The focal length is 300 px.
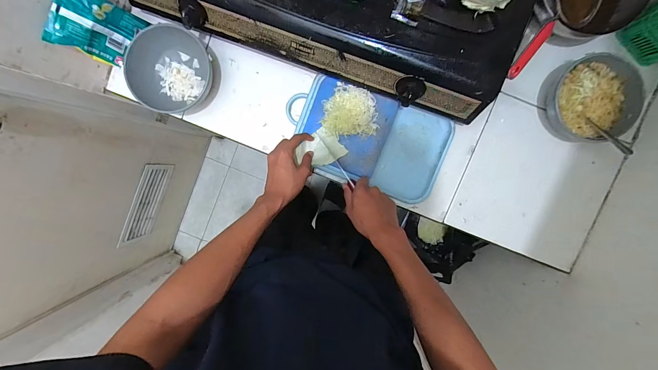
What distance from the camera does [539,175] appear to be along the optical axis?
0.622 m

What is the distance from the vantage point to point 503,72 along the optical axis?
494 mm

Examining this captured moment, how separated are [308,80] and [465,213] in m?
0.438

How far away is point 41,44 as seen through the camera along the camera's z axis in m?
0.485

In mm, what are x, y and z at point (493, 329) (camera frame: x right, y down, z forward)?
(478, 423, 871)

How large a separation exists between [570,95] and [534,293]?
47.5 centimetres

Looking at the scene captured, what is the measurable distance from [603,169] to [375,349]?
24.57 inches

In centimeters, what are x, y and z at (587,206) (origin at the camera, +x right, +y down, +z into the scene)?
(53.8, 4.4, 62.3)

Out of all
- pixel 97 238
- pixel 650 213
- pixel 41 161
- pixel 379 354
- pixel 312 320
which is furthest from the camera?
pixel 97 238

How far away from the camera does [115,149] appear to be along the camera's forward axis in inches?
33.29

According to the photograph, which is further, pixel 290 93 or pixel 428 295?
pixel 290 93

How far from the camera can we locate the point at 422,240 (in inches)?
42.22

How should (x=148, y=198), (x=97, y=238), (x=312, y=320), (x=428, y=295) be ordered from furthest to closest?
(x=148, y=198) → (x=97, y=238) → (x=428, y=295) → (x=312, y=320)

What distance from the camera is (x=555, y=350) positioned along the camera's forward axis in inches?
26.45

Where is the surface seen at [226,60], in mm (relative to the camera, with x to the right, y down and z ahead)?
(-214, -259, 621)

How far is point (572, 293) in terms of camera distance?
63.3 centimetres

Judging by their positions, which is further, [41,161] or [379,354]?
[41,161]

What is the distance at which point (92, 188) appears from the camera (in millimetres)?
829

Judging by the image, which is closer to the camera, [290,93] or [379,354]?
[379,354]

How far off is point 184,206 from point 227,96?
3.149 ft

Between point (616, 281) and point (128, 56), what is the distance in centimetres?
99.4

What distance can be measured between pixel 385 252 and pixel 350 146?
0.750 feet

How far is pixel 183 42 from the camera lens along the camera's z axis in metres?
0.608
